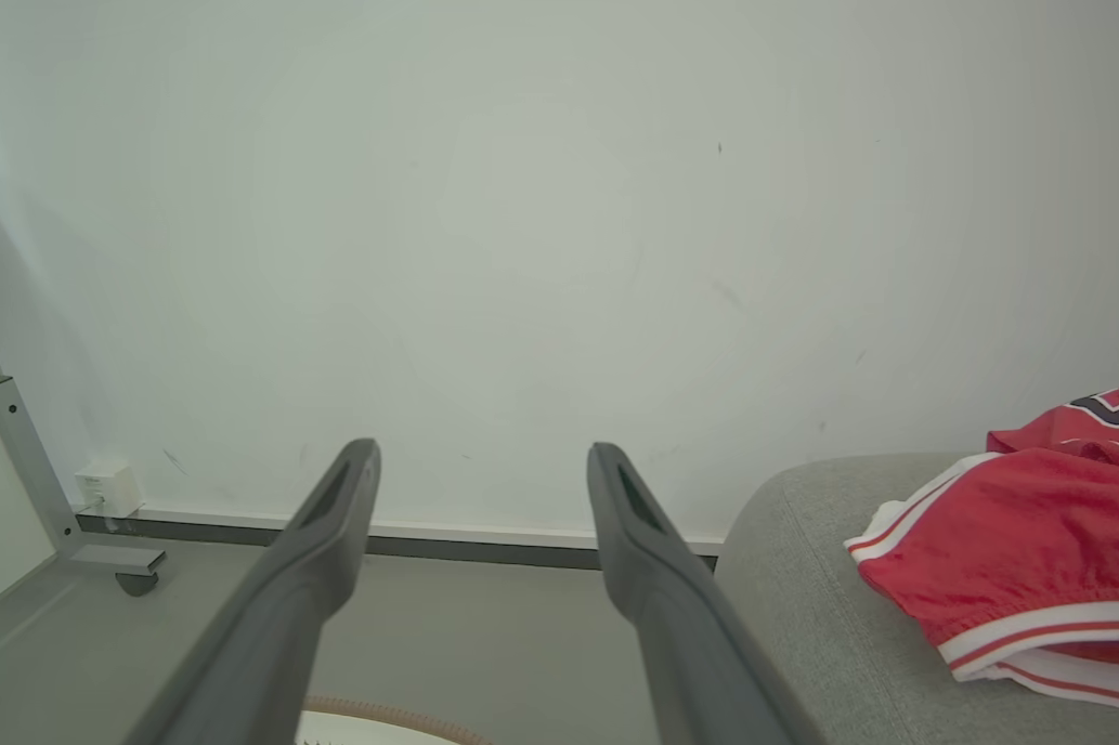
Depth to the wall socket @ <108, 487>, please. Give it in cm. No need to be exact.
roughly 95 centimeters

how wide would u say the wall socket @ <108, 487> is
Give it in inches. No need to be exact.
roughly 4 inches

